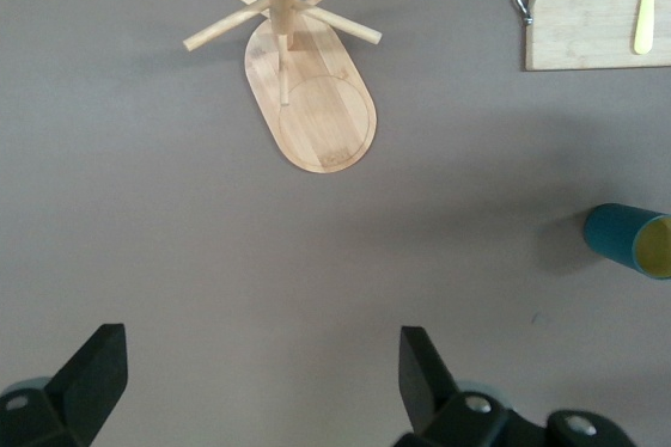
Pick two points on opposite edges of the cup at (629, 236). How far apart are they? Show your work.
Actual size ≈ 7.4 cm
Endpoints: (624, 264), (636, 208)
Size in pixels = √((636 − 624)² + (264 − 208)²) = 57 px
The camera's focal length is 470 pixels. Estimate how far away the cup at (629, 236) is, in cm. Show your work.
Depth = focal length × actual size ÷ size in pixels = 470 × 7.4 ÷ 57 = 61.0 cm
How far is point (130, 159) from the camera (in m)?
0.624
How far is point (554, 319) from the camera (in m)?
0.667
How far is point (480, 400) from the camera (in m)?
0.109
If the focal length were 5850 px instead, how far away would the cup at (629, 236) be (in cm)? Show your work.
Depth = focal length × actual size ÷ size in pixels = 5850 × 7.4 ÷ 57 = 759.5 cm
